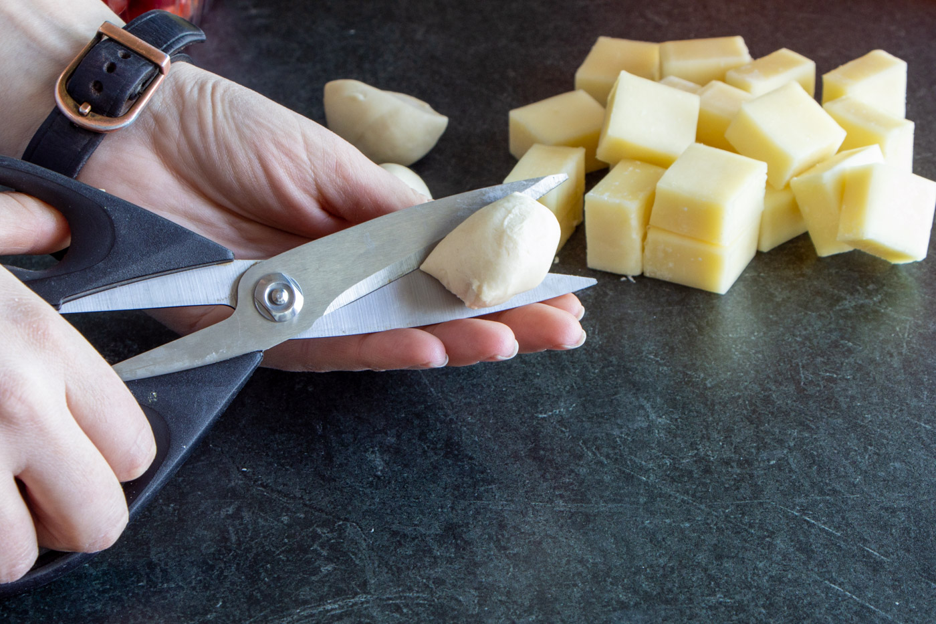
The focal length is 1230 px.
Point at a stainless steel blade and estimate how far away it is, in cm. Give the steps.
Pixel: (324, 276)
Edge pixels: (122, 378), (563, 175)
Apparent size = sqrt((563 - 122)**2 + (378 - 175)**2) = 485 px
True size ~ 13.6 cm
Depth = focal length * true size / apparent size = 1230 * 13.6 / 485 = 34.5 cm
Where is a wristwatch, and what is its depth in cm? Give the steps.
Pixel: (109, 87)
Edge pixels: (37, 164), (176, 16)
Apparent size = sqrt((176 - 37)**2 + (164 - 16)**2) = 203 px
True size ~ 6.2 cm
Depth = focal length * true size / apparent size = 1230 * 6.2 / 203 = 37.6 cm
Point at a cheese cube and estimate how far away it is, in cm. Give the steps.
Pixel: (784, 132)
Edge pixels: (728, 126), (844, 138)
Apparent size = sqrt((844 - 728)**2 + (138 - 126)**2) = 117 px
True size ~ 4.2 cm
Depth = focal length * true size / apparent size = 1230 * 4.2 / 117 = 44.2 cm
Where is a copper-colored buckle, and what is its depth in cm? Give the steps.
Pixel: (136, 108)
Edge pixels: (71, 122), (149, 44)
Apparent size = sqrt((149 - 71)**2 + (122 - 44)**2) = 110 px
True size ~ 3.4 cm
Depth = focal length * true size / apparent size = 1230 * 3.4 / 110 = 38.0 cm
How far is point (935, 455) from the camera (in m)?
0.372
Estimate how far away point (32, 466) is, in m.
0.302
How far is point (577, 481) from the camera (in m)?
0.364
